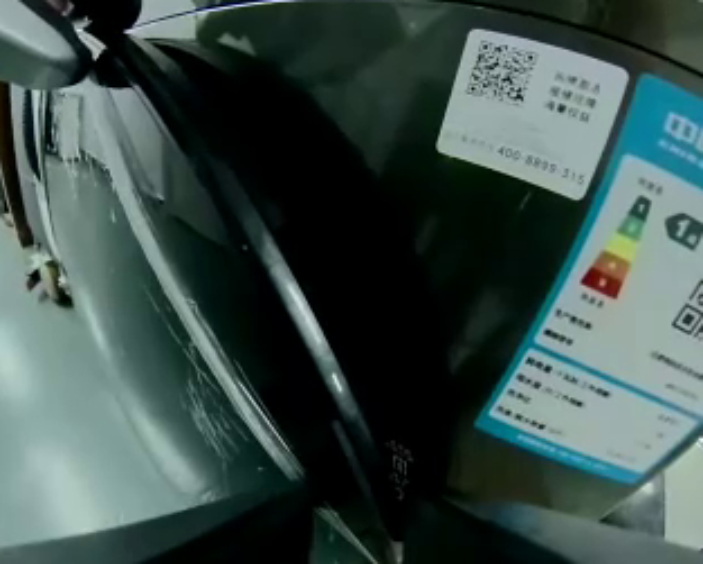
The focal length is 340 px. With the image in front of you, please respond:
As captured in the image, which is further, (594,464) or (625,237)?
(594,464)

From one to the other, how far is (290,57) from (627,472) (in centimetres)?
19.1

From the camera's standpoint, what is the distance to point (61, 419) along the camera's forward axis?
0.710 m

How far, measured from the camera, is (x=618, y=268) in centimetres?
7.1

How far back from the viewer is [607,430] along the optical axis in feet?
0.276

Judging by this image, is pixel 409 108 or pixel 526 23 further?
pixel 409 108

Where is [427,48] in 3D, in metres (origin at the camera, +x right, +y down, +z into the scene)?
(0.020, -0.062, 0.080)

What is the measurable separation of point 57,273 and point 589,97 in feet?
4.674

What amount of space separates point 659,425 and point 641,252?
5.5 centimetres

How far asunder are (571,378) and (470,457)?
61 mm

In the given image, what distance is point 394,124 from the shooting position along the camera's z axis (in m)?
0.093

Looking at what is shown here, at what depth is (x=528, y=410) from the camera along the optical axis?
0.316ft

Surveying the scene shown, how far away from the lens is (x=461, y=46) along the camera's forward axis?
76 millimetres

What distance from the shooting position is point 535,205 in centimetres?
7.8

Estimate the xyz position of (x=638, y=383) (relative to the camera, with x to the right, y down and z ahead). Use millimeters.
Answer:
(80, 26, 75)

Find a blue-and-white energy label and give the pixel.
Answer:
[677,277]

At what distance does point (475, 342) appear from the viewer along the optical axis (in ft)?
0.327
